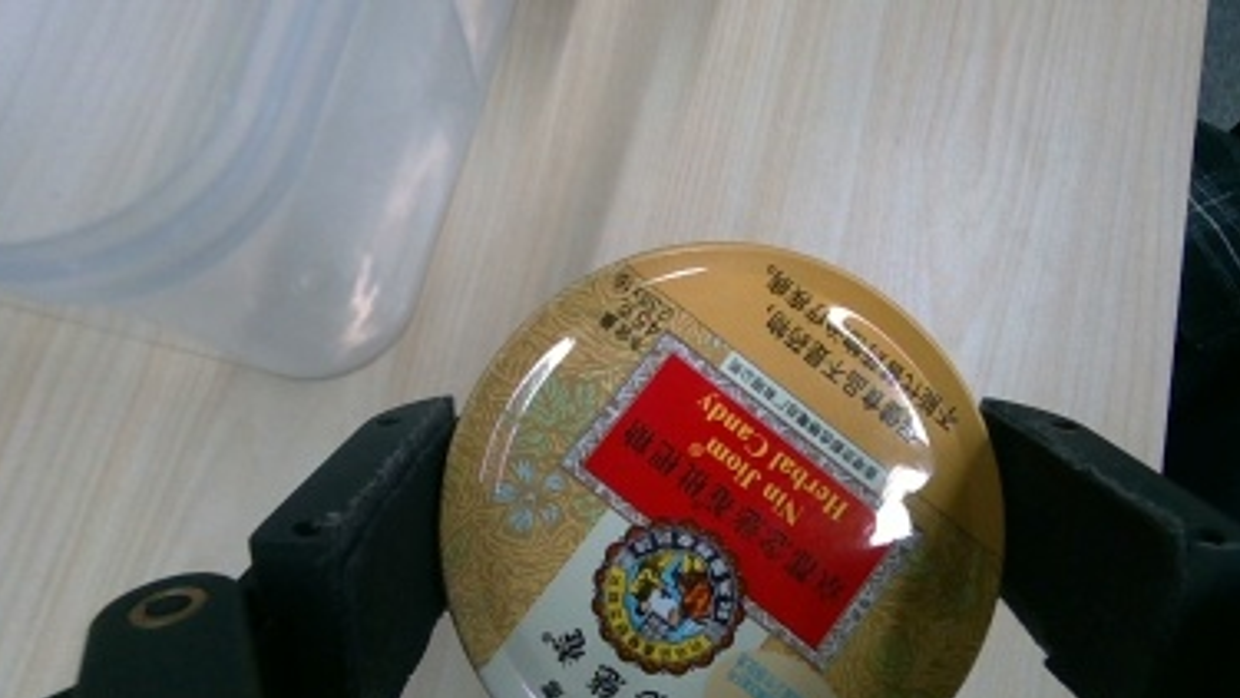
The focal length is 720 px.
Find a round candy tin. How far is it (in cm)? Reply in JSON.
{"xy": [722, 494], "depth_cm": 8.3}
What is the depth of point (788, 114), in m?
0.224
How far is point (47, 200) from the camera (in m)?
0.204
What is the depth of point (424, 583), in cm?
8.4
